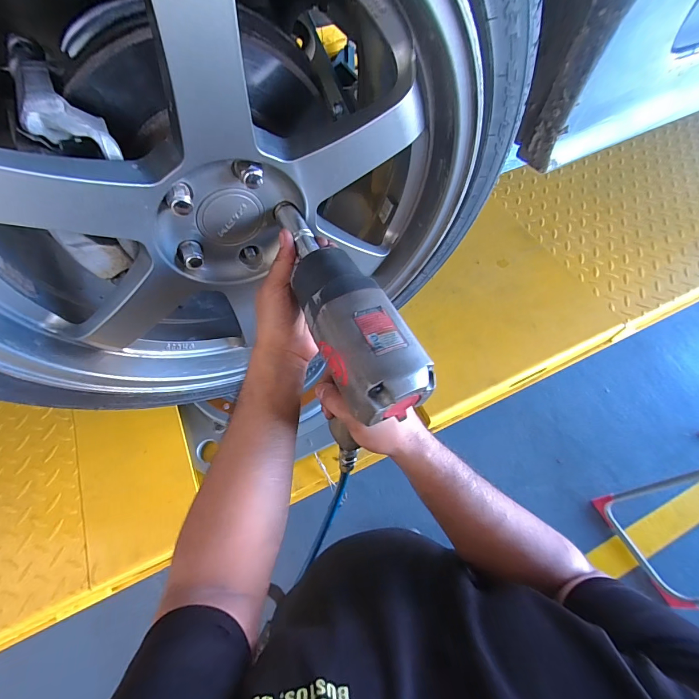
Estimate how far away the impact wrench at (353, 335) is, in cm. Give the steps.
Edge pixels: (277, 205), (348, 469)
Physical span across the view ≈ 28.3 cm
Span in the image = √((348 − 277)² + (469 − 205)²) = 273 px
Focal length ≈ 350 px
Depth = focal length × physical span / span in the image = 350 × 28.3 / 273 = 36.3 cm
